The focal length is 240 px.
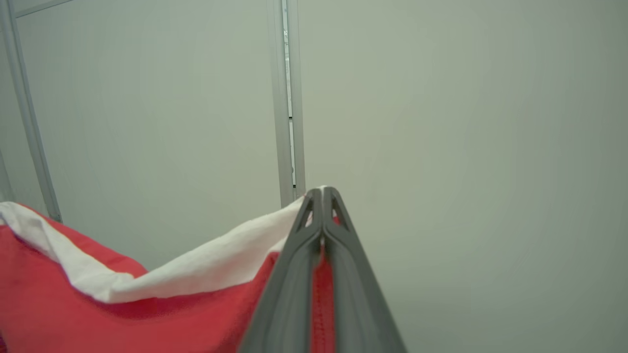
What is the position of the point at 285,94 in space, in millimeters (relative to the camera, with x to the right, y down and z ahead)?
(-78, -230, 680)

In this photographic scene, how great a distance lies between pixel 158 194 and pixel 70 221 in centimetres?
45.0

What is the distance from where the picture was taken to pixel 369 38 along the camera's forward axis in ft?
2.02

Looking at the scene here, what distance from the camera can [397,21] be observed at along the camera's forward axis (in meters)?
0.60

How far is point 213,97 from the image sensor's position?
2.339ft

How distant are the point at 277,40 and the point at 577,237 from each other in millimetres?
949

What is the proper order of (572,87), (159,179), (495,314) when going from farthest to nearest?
(159,179)
(495,314)
(572,87)

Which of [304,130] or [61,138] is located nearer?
[304,130]

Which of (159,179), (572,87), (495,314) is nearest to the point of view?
(572,87)

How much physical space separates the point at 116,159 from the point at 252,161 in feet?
1.65

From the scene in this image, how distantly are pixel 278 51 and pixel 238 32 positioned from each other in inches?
5.04

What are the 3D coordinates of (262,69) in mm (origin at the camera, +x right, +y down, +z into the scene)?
(-144, -299, 675)

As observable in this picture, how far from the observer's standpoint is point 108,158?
0.82 m

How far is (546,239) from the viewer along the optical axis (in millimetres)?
616

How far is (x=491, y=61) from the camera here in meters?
0.57

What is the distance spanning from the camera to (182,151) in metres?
0.76

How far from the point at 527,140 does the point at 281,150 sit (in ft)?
2.09

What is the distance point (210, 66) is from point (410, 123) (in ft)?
1.93

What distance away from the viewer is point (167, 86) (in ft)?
2.40

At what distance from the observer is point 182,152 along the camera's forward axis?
76.2cm

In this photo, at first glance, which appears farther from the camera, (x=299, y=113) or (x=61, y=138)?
(x=61, y=138)

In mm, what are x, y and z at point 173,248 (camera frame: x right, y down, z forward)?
(-488, 252, 834)

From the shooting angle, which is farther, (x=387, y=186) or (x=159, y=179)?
(x=159, y=179)
